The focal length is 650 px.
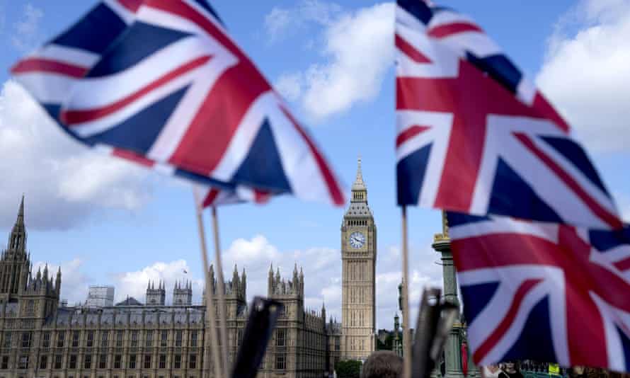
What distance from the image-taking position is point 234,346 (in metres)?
70.4

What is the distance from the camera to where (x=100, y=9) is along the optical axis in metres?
4.93

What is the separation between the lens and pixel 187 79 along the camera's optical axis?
14.5ft

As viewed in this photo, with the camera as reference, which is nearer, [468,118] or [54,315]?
[468,118]

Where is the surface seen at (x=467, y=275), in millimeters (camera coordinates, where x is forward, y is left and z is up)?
(5434, -1283, -729)

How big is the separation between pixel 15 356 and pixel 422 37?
81.5 metres

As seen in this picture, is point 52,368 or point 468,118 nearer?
point 468,118

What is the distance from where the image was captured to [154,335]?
73.3 metres

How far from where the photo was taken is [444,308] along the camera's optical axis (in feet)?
12.4

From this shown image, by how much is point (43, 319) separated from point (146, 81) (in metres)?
80.1

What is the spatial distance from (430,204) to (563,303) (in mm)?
1653

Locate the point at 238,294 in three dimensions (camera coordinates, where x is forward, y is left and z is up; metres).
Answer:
(72.69, 8.64, -11.82)

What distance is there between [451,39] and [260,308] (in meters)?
2.41

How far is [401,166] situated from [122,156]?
6.50 feet

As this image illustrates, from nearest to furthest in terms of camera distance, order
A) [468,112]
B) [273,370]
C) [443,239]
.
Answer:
1. [468,112]
2. [443,239]
3. [273,370]

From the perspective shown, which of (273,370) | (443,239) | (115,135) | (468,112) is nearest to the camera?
(115,135)

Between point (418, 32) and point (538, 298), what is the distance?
2.37m

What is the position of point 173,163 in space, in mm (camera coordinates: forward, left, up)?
(4074, 890, 158)

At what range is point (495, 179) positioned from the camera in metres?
4.64

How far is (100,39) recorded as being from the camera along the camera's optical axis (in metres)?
4.91

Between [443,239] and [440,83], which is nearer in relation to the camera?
[440,83]

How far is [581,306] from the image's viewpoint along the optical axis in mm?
5312

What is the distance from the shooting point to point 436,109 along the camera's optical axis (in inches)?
193
